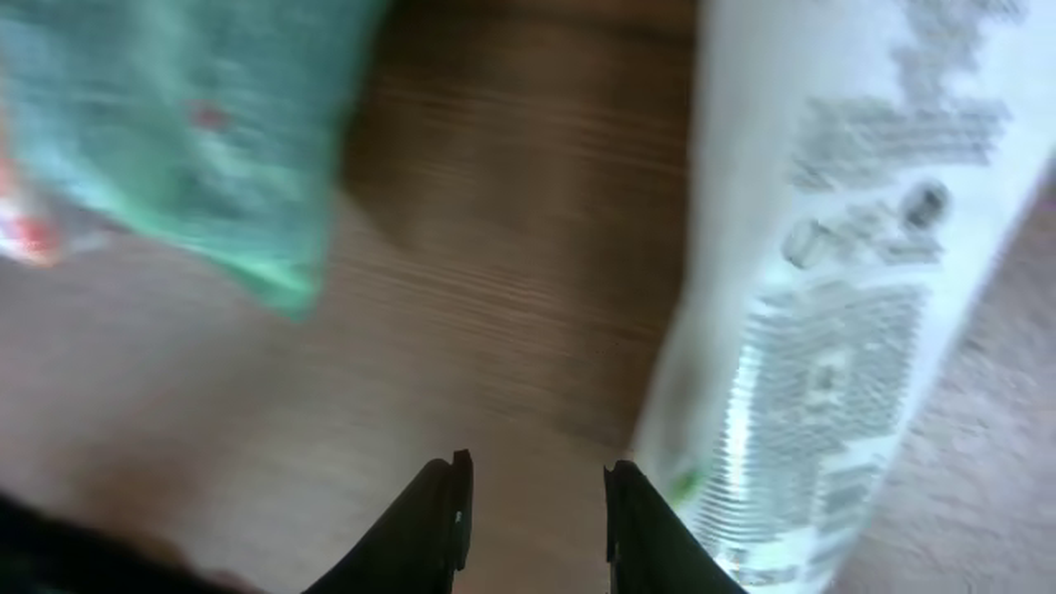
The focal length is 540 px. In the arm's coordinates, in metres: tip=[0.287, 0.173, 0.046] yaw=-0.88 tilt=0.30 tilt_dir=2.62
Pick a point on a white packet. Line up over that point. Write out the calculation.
White packet: at (870, 157)
Where the gripper would land: (583, 323)
Gap right in the image ≈ 0.043 m
Gap up in the image ≈ 0.058 m
Image right, in the arm's axes = (cos(yaw), sin(yaw)) = (cos(-0.88), sin(-0.88)) = (0.637, -0.771)
Image up, in the arm's axes = (-sin(yaw), cos(yaw)) = (0.771, 0.637)
Move = gap right · image right + gap up · image up = 0.043 · (0.637, -0.771) + 0.058 · (0.771, 0.637) = (0.072, 0.004) m
New position = tip + move = (0.287, 0.173) + (0.072, 0.004) = (0.359, 0.177) m
Length of the move = √(0.072² + 0.004²) = 0.072 m
Lined up before the move (within 0.02 m)? 0.072 ≥ 0.02, so no
